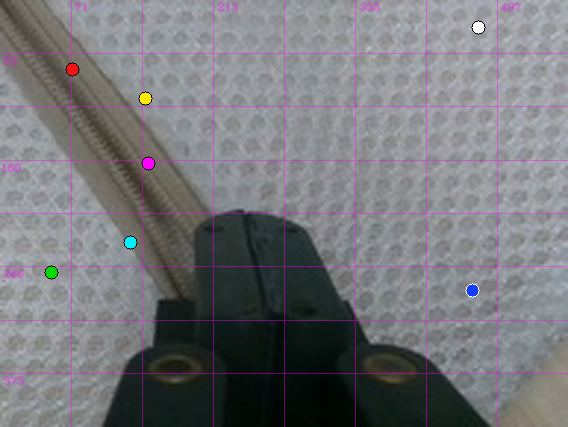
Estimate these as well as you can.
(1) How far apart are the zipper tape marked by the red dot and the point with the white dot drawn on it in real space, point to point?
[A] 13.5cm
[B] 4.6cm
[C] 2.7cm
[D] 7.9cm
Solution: D
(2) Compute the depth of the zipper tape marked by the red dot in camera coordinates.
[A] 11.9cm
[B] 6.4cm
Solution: A
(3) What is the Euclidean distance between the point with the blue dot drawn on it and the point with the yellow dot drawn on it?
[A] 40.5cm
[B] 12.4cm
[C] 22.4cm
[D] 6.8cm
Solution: D
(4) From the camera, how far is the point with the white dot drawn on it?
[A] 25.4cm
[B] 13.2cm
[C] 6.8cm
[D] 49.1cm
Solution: B
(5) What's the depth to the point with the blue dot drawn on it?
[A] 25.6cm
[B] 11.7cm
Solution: B
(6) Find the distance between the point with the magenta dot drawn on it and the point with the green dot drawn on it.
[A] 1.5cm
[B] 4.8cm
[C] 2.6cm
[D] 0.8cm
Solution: C
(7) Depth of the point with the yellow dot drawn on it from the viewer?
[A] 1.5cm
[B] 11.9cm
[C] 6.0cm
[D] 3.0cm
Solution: B
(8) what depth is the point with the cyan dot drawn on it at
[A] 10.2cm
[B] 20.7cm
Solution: A
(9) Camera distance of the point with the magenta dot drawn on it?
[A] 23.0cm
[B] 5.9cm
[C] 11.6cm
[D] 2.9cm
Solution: C
